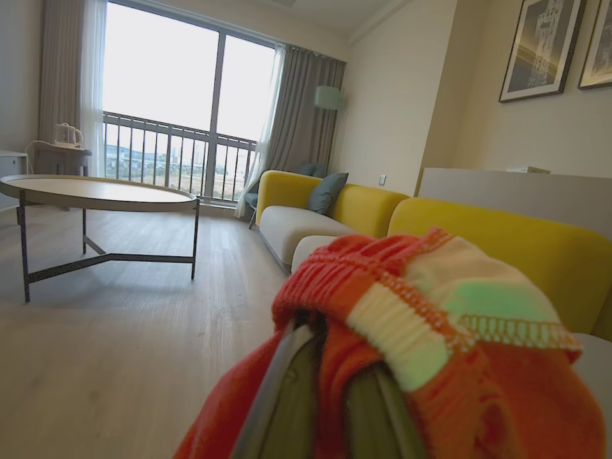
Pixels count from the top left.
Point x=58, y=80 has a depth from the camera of 2.979 m.
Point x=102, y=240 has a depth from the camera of 2.182 m.
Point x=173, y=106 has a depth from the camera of 3.515 m.
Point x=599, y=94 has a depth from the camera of 1.434 m.
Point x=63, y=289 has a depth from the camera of 1.474 m.
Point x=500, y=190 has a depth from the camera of 1.463 m.
